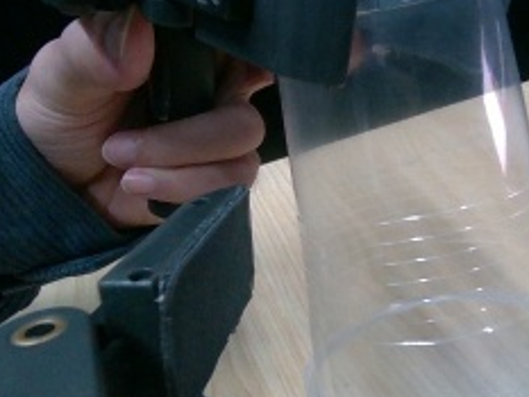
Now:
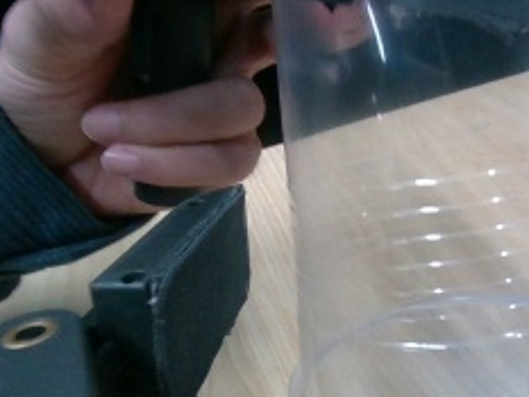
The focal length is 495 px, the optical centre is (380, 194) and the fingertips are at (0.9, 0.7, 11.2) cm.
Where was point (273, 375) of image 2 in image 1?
[273, 380]
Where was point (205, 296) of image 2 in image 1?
[211, 294]
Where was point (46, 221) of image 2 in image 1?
[69, 235]
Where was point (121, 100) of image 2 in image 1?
[137, 129]
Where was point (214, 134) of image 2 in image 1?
[221, 155]
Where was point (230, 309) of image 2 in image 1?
[235, 308]
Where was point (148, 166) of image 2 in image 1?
[163, 186]
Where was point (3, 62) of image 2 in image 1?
[31, 100]
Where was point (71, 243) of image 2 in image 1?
[92, 254]
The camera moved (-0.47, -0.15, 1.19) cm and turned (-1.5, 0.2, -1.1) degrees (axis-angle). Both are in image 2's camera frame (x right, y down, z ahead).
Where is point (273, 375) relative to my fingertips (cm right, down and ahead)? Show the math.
In image 1: (273, 380)
Lens distortion: small, but the shift is too small to rely on once the turn is undone
Depth by eye ≈ 25.7 cm
Right of the camera = (x − centre x) × depth / focal length = (273 − 380) × 25.7 / 495 = -5.6 cm
Down from the camera = (y − centre y) × depth / focal length = (375 − 194) × 25.7 / 495 = 9.4 cm
From the fingertips = (right, down, depth) − fingertips = (-5.6, 9.4, 25.7) − (0.9, 0.7, 11.2) = (-6.5, 8.7, 14.5) cm
Between the fingers? no
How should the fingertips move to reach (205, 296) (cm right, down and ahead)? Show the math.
In image 1: (211, 294)
Lens distortion: small, but the shift is too small to rely on once the turn is undone
Depth by eye ≈ 8.0 cm
Right of the camera = (x − centre x) × depth / focal length = (205 − 380) × 8.0 / 495 = -2.8 cm
Down from the camera = (y − centre y) × depth / focal length = (296 − 194) × 8.0 / 495 = 1.6 cm
From the fingertips = (right, down, depth) − fingertips = (-2.8, 1.6, 8.0) − (0.9, 0.7, 11.2) = (-3.7, 0.9, -3.2) cm
Between the fingers? maybe
